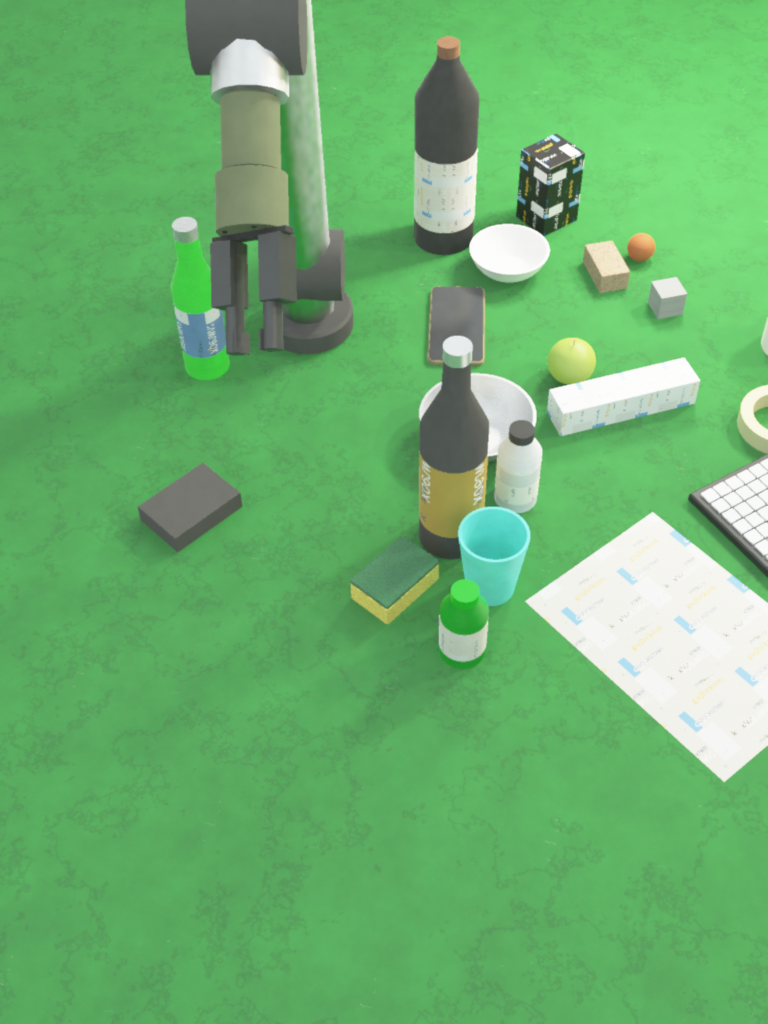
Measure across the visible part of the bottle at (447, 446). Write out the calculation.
True size ≈ 7.2 cm
Endpoints: (420, 446), (487, 448)
Apparent size = √((487 − 420)² + (448 − 446)²) = 67 px
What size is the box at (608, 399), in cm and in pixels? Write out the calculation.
True size ≈ 19.7 cm
Endpoints: (548, 414), (698, 378)
Apparent size = √((698 − 548)² + (414 − 378)²) = 154 px
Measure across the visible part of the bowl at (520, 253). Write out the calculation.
True size ≈ 11.0 cm
Endpoints: (471, 253), (548, 253)
Apparent size = 548 − 471 = 77 px
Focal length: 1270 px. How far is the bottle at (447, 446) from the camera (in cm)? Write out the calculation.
Distance from the camera = focal length × true size ÷ apparent size = 1270 × 7.2 ÷ 67 = 136.5 cm
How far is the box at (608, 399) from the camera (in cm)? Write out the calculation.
Distance from the camera = focal length × true size ÷ apparent size = 1270 × 19.7 ÷ 154 = 162.5 cm
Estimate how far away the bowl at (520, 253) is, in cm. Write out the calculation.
Distance from the camera = focal length × true size ÷ apparent size = 1270 × 11.0 ÷ 77 = 181.4 cm
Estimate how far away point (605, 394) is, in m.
1.61
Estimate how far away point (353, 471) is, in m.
1.58
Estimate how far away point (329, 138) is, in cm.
206.2
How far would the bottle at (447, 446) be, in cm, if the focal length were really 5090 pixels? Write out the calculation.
Distance from the camera = focal length × true size ÷ apparent size = 5090 × 7.2 ÷ 67 = 547.0 cm
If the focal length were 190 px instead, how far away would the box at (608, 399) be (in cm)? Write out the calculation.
Distance from the camera = focal length × true size ÷ apparent size = 190 × 19.7 ÷ 154 = 24.3 cm
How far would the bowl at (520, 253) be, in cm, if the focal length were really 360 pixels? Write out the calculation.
Distance from the camera = focal length × true size ÷ apparent size = 360 × 11.0 ÷ 77 = 51.4 cm
